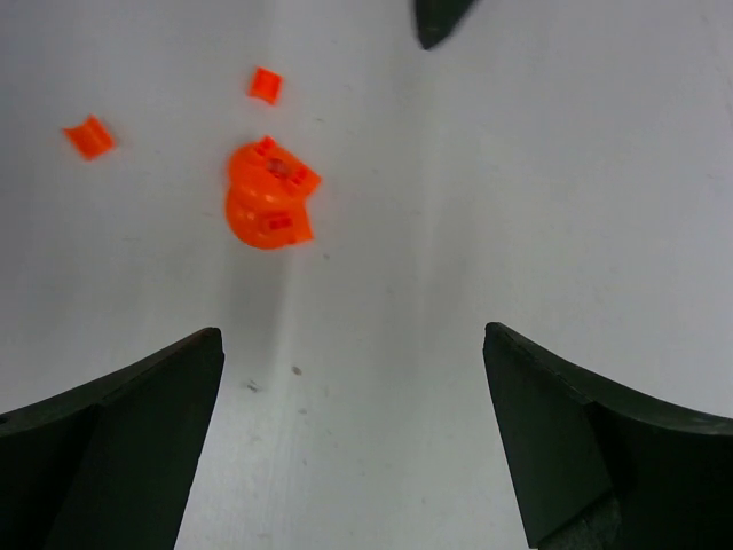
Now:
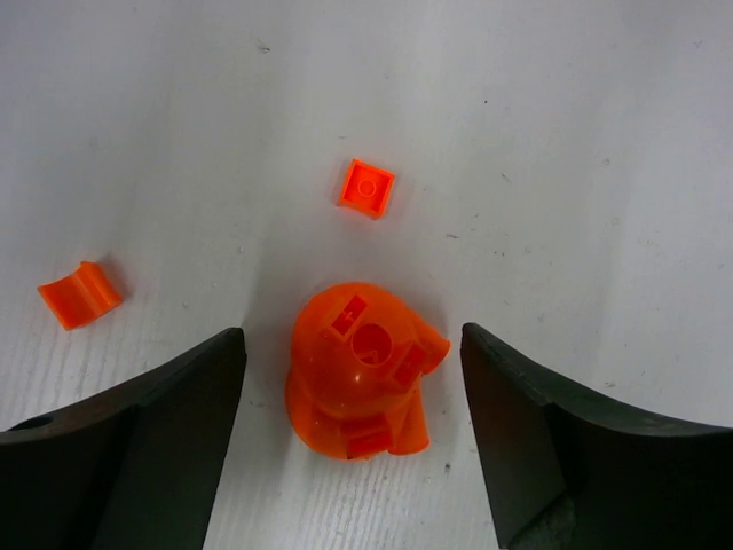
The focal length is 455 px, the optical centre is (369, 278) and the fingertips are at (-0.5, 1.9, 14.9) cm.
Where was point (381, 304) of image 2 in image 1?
[280, 148]
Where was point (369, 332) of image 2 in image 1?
[274, 162]
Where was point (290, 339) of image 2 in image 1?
[224, 174]
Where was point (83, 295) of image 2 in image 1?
[89, 139]
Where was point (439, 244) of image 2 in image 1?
[311, 123]
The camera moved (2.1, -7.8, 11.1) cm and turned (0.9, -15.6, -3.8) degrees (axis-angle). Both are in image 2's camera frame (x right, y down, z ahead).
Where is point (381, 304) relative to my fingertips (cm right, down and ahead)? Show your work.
In image 1: (280, 148)
Lens distortion: small
With the camera's turn undone = (280, 148) rotated by (-0.9, 15.6, 3.8) degrees = (414, 156)
Parallax in y = 156 - 304 = -148 px
Pixels from centre = 156 - 278 = -122 px
Depth = (focal length * move down - pixels from centre * move ahead) / parallax = (455 * (-7.8) - (-122) * 11.1) / (-148) = (-3549 - (-1354.2)) / (-148) = -2194.8 / (-148) = 14.8 cm
Right of the camera = (x - centre x) * depth / focal length = (381 - 369) * 14.8 / 455 = 0.4 cm
Down from the camera = (y - centre y) * depth / focal length = (304 - 278) * 14.8 / 455 = 0.8 cm
Offset = (right, down, depth) - fingertips = (0.4, 0.8, 14.8) - (-0.5, 1.9, 14.9) = (0.9, -1.1, -0.1) cm
Between the fingers? maybe
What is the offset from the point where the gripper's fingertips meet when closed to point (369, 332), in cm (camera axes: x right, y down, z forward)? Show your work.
In image 1: (274, 162)
Lens distortion: small
With the camera's turn undone = (274, 162) rotated by (-0.9, 15.6, 3.8) degrees = (407, 170)
Parallax in y = 170 - 332 = -162 px
Pixels from centre = 170 - 278 = -108 px
Depth = (focal length * move down - pixels from centre * move ahead) / parallax = (455 * (-7.8) - (-108) * 11.1) / (-162) = (-3549 - (-1198.8)) / (-162) = -2350.2 / (-162) = 14.5 cm
Right of the camera = (x - centre x) * depth / focal length = (369 - 369) * 14.5 / 455 = 0.0 cm
Down from the camera = (y - centre y) * depth / focal length = (332 - 278) * 14.5 / 455 = 1.7 cm
Offset = (right, down, depth) - fingertips = (0.0, 1.7, 14.5) - (-0.5, 1.9, 14.9) = (0.5, -0.2, -0.4) cm
Between the fingers? yes
